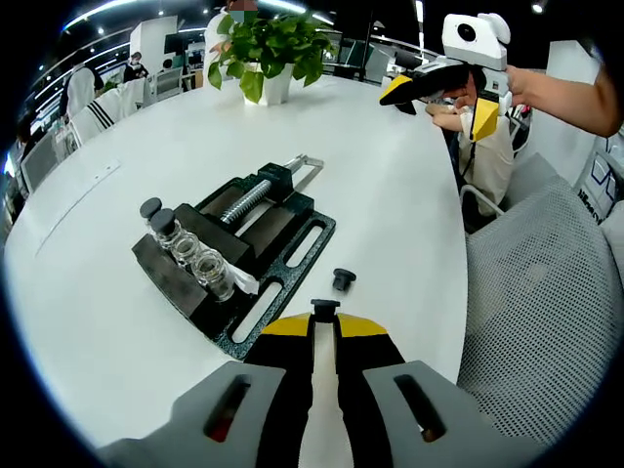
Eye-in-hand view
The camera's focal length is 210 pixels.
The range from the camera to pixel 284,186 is 190 millimeters.
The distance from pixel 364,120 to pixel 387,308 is 494 millimeters.
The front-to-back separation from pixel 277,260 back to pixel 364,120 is 315 millimeters.
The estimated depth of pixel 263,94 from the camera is 465 millimeters.
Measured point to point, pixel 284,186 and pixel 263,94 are 449 millimeters apart.
